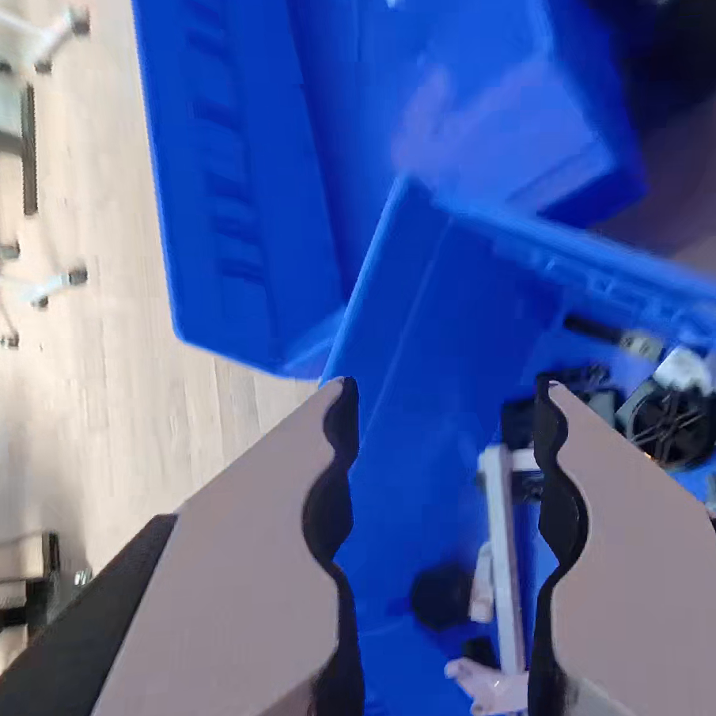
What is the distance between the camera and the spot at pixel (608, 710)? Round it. About 0.06 m
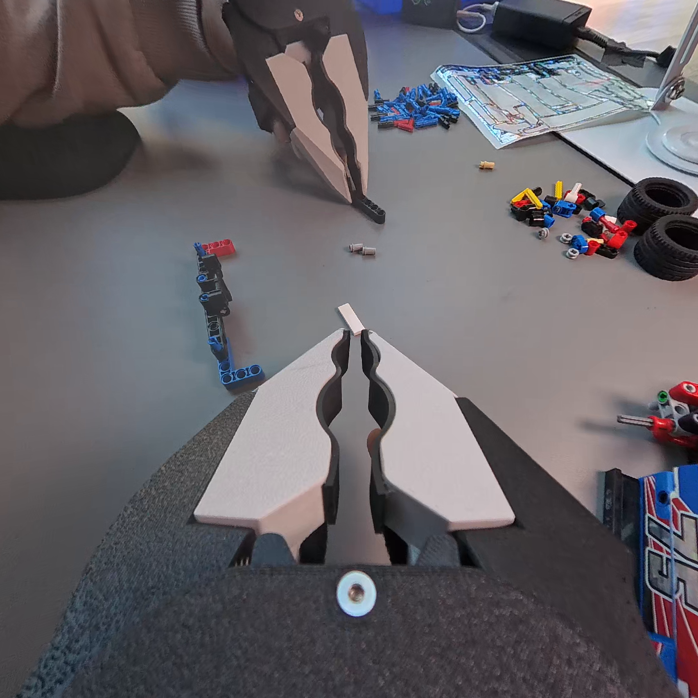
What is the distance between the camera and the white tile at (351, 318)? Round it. About 0.21 m
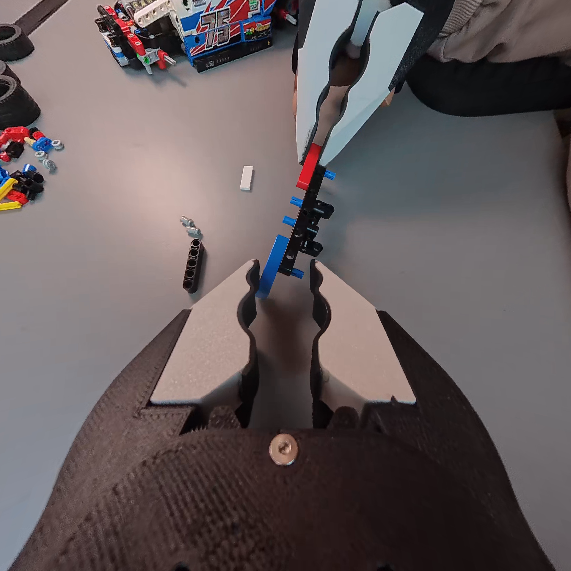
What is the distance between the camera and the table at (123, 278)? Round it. About 0.17 m
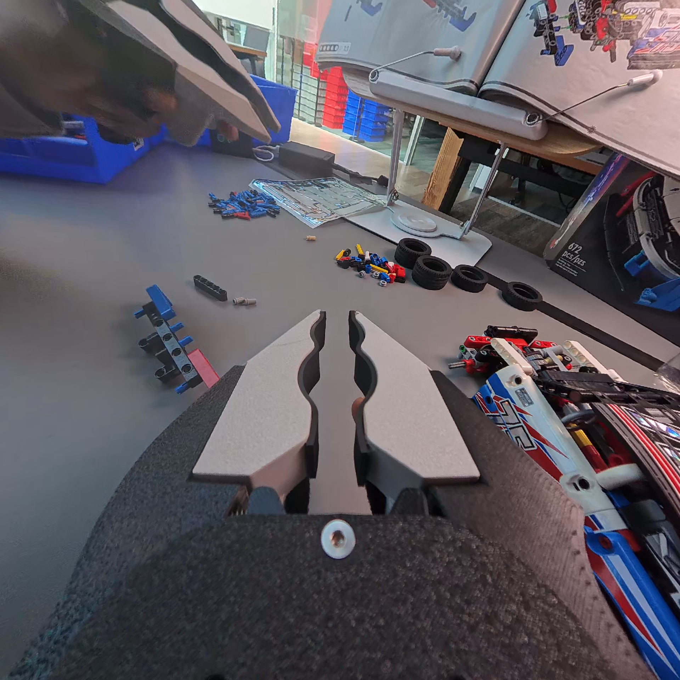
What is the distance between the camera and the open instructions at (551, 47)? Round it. About 0.26 m
